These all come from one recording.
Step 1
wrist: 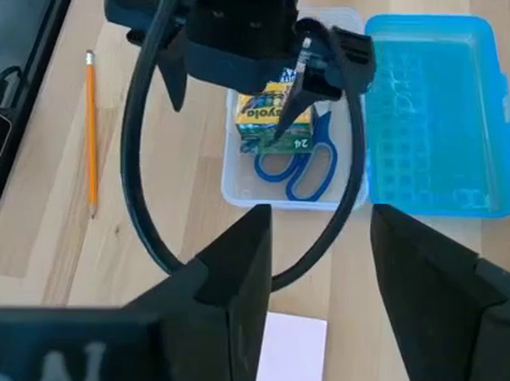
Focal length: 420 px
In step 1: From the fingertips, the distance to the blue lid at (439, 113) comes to 364 mm.
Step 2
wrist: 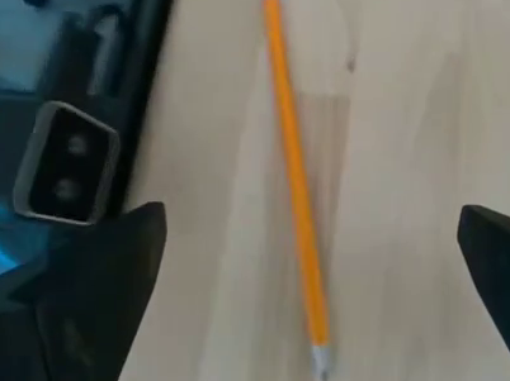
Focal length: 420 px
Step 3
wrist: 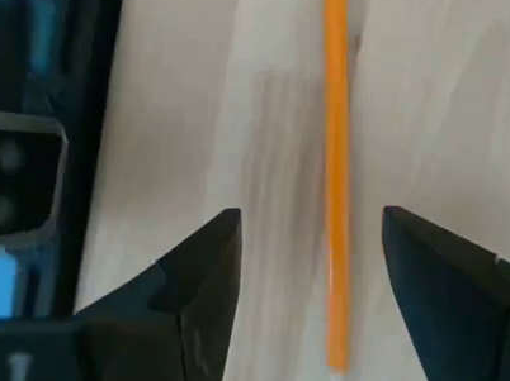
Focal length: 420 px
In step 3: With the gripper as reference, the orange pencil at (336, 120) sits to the right.
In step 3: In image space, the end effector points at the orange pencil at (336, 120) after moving up.
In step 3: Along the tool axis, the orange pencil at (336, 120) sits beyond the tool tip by 43 mm.
